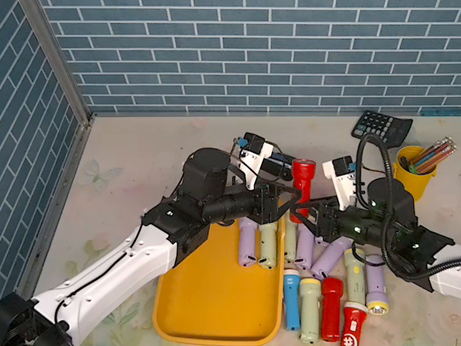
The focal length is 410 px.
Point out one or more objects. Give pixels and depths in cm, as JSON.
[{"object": "red flashlight white logo", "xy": [354, 318], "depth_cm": 83.2}, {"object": "green flashlight", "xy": [309, 288], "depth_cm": 86.5}, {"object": "coloured pens bundle", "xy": [426, 162], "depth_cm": 97.8}, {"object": "red flashlight lower plain", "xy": [331, 299], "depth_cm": 86.3}, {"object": "blue flashlight", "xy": [292, 278], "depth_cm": 88.2}, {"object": "black desk calculator", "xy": [384, 130], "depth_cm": 117.7}]
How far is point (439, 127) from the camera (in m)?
1.24
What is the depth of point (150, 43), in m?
1.09
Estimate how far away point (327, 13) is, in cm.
102.3
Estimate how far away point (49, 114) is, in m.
1.10
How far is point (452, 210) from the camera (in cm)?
103.5
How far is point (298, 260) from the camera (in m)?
0.92
